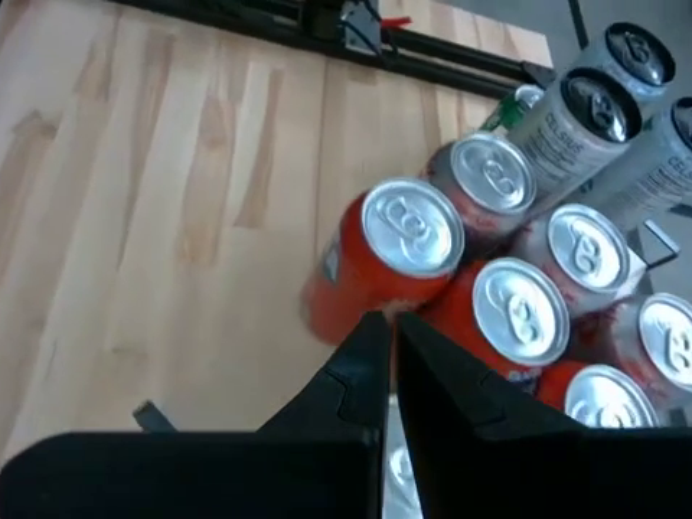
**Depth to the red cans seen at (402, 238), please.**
8.9 inches

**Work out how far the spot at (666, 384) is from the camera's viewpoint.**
9.4 inches

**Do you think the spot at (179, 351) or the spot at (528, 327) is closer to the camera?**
the spot at (528, 327)

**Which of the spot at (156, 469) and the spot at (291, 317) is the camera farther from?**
the spot at (291, 317)

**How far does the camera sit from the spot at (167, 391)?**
16.3 inches

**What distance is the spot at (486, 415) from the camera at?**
2.4 inches

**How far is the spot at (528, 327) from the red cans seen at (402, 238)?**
2.9 inches

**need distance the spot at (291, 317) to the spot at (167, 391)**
5.2 inches

